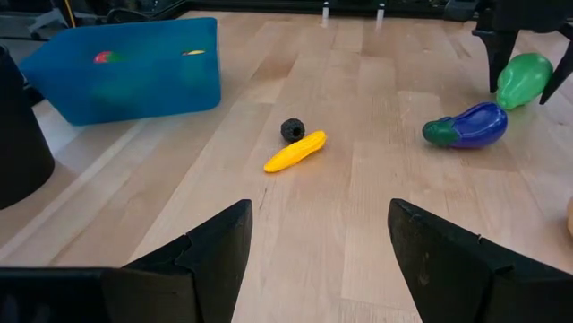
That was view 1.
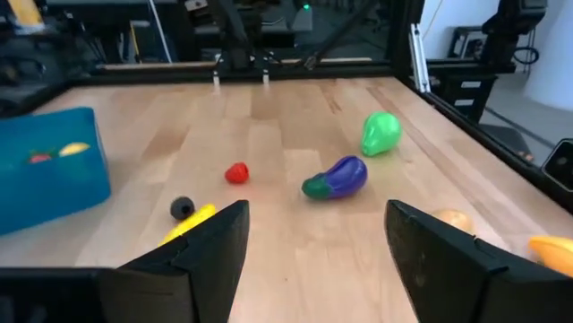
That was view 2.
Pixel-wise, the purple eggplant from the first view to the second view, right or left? left
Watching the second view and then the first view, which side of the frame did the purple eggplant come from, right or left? left
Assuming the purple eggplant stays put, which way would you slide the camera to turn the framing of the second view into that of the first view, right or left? left
